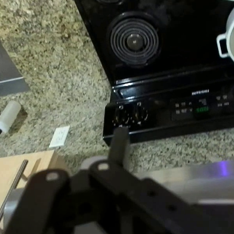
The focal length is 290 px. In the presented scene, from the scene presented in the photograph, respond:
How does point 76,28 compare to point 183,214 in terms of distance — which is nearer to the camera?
point 183,214

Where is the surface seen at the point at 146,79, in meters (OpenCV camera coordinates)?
(0.123, -0.153, 1.163)

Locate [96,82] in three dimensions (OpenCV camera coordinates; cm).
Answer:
(-9.0, -15.4, 129.1)

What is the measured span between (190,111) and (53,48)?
2.029 feet

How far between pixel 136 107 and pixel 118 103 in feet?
0.290

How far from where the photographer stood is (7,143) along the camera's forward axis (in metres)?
1.355

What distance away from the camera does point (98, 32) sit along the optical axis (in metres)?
1.079

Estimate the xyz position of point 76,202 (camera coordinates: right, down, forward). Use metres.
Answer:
(-0.015, 0.033, 0.115)

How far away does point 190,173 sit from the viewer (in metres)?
0.380

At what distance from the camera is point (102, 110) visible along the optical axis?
129.5 cm

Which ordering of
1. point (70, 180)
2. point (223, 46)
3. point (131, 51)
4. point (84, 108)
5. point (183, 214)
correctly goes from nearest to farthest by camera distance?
point (183, 214)
point (70, 180)
point (223, 46)
point (131, 51)
point (84, 108)

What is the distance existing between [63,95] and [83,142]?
0.949 ft

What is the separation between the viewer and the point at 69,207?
0.378ft

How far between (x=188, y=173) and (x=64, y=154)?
85.0 centimetres

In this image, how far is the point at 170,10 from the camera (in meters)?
0.986

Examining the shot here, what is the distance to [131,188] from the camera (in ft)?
0.313

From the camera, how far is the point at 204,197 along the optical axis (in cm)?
37.1

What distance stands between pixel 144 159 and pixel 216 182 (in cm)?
65.4

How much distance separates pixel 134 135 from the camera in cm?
103.1

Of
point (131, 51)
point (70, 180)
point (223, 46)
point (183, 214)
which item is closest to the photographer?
point (183, 214)

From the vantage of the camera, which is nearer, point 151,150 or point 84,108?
point 151,150

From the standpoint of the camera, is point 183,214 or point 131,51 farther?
point 131,51

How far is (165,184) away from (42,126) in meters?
1.058
